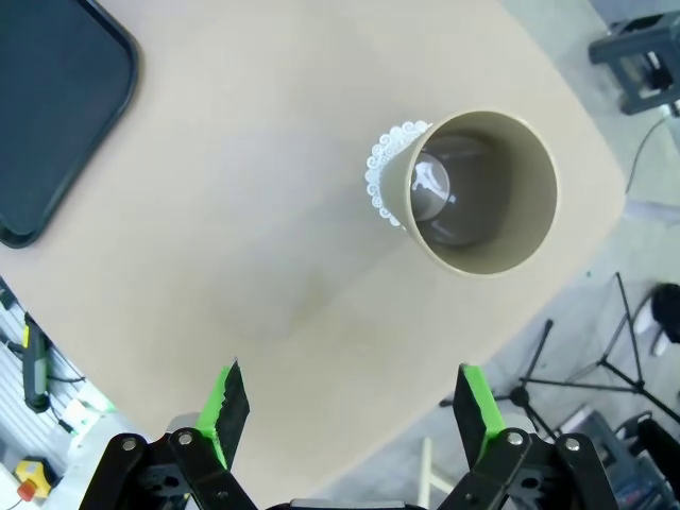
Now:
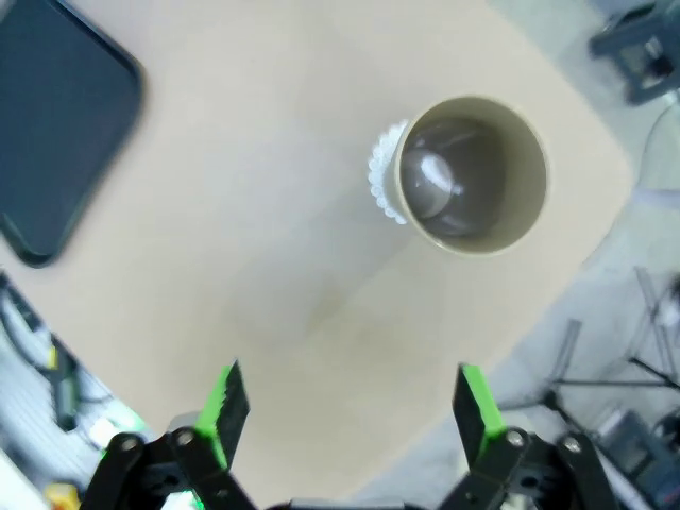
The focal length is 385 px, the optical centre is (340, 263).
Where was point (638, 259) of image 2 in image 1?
[618, 266]
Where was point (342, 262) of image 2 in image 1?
[331, 262]
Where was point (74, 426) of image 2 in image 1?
[46, 407]
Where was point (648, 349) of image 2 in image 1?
[616, 352]
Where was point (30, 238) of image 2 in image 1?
[8, 216]
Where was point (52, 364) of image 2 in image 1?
[25, 344]
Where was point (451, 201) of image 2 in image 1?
[444, 208]
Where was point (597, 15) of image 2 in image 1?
[601, 19]
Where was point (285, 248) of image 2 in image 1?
[273, 243]
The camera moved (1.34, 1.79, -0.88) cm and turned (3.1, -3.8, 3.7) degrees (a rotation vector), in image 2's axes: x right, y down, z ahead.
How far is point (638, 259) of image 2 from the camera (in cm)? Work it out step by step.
Match in image 1: (618, 266)
Lens distortion: too large to triangulate
Depth ≈ 123.5 cm
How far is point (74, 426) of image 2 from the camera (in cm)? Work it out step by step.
Match in image 1: (46, 407)
Lens distortion: too large to triangulate
Depth ≈ 52.1 cm
